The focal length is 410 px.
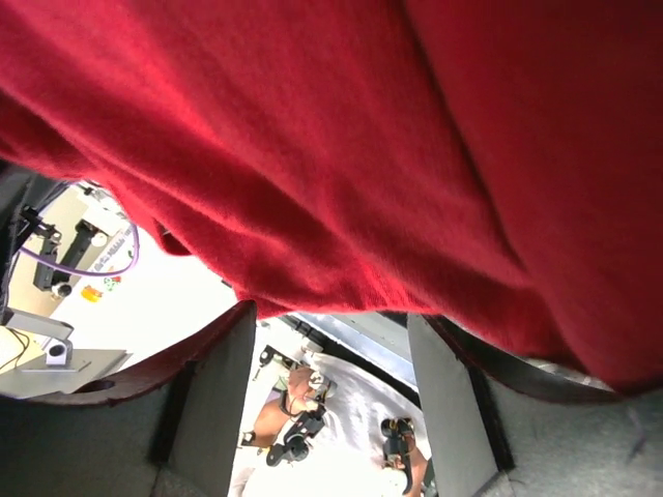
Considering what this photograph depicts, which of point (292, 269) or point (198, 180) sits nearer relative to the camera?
point (198, 180)

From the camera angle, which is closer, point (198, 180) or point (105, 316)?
point (198, 180)

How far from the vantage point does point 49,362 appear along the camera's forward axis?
2.704 ft

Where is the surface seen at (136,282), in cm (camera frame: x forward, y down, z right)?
(93.0, 6.7, -45.9)

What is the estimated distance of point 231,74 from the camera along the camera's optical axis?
6.8cm

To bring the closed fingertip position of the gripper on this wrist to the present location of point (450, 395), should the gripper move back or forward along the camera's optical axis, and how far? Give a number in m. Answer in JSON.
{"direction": "back", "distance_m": 0.055}

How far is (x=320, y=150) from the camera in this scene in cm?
7.3

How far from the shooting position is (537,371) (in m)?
0.081

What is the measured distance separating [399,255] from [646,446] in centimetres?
5.0

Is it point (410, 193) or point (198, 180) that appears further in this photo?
point (198, 180)

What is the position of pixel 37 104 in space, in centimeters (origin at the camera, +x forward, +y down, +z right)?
(9.3, -3.5, -6.9)

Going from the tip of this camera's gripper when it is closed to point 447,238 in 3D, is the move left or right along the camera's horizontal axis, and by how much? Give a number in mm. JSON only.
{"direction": "right", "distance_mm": 22}

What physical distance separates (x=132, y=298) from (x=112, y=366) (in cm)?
15.3

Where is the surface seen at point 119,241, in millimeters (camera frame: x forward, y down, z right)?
(893, -25, -479)

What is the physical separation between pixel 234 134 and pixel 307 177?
0.053 ft

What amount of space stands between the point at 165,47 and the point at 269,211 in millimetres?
49

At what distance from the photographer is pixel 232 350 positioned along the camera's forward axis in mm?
110

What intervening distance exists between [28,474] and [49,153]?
12.8cm

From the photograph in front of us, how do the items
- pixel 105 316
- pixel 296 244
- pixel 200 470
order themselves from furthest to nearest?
pixel 105 316, pixel 296 244, pixel 200 470

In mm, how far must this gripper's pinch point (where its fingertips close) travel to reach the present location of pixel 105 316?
953

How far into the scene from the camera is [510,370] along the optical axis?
82 mm

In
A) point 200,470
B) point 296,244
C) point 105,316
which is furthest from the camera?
point 105,316

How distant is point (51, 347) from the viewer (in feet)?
2.705

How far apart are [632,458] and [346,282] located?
0.092 m

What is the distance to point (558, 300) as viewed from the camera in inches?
2.86

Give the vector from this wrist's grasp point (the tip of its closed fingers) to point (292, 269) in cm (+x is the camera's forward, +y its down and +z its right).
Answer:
(-1.8, -1.4, -1.2)

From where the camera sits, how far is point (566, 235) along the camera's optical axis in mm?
61
